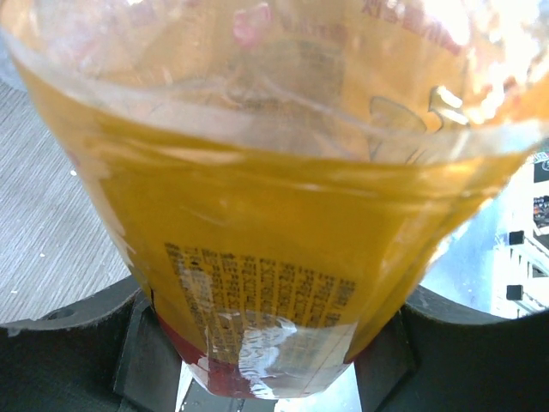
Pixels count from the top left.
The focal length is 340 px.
(1) Please tell me whether the point at x=19, y=117 or the point at x=383, y=377 is farther from the camera. Answer in JSON.
Solution: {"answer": "point at x=19, y=117"}
(2) Please tell me whether the point at x=151, y=313 or the point at x=531, y=206 is farther from the camera. Answer in JSON.
Solution: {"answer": "point at x=531, y=206"}
(3) Please tell me whether the point at x=123, y=330 or the point at x=49, y=301 is farther from the camera. Answer in JSON.
Solution: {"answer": "point at x=49, y=301"}
(4) I need the actual distance from the point at x=244, y=355 to the point at x=49, y=301, not the on-screen one. Answer in inches. Answer in JSON.
Solution: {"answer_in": 10.8}
(5) Camera-to-point at x=244, y=355 range in inches? Answer in JSON.
Solution: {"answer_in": 3.5}
